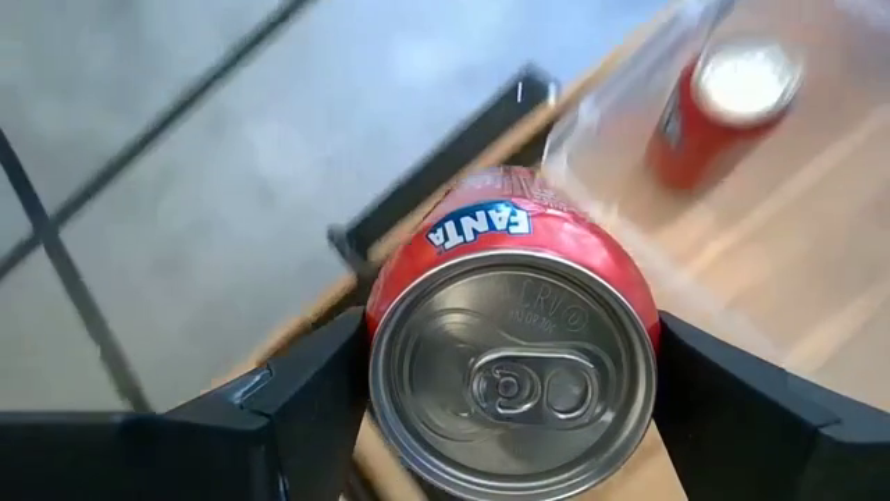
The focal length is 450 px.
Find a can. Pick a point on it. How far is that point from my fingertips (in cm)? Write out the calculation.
Where the fingertips would meet: at (490, 334), depth ≈ 11.0 cm
Can: at (515, 313), depth ≈ 8.6 cm
Forward = object depth − fingertip depth = 8.6 − 11.0 = -2.4 cm
Right of the fingertips ≈ 0.2 cm
Down from the fingertips ≈ -0.8 cm
Distance = √(forward² + right² + down²) = √((-2.4)² + 0.2² + (-0.8)²) = 2.5 cm
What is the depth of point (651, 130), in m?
0.387
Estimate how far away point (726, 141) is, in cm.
27.2
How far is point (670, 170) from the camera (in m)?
0.341
